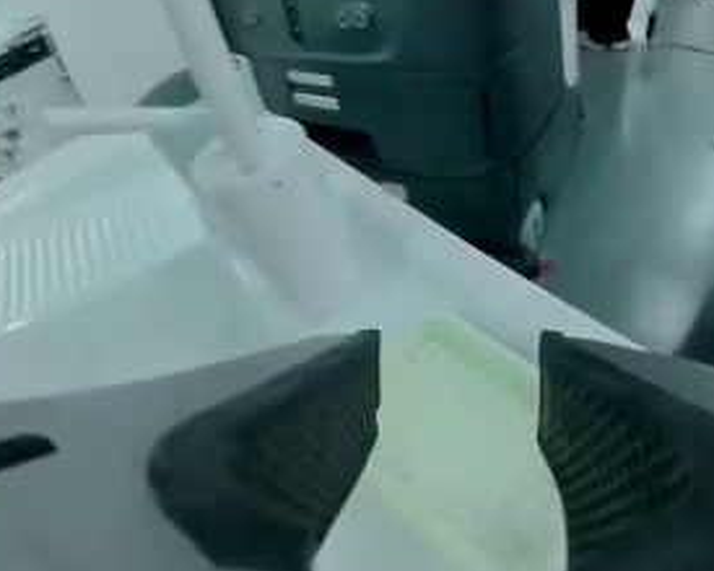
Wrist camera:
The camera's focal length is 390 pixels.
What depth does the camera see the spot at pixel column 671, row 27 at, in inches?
roughly 47.5 inches
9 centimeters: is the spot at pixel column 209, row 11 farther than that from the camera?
yep
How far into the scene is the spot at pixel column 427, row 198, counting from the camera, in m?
roughly 0.629 meters
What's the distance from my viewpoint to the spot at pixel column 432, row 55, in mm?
roughly 421 millimeters
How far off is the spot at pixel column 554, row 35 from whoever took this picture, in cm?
roughly 50.8 centimeters
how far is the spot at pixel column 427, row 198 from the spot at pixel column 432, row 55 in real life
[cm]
roughly 25.3 centimeters
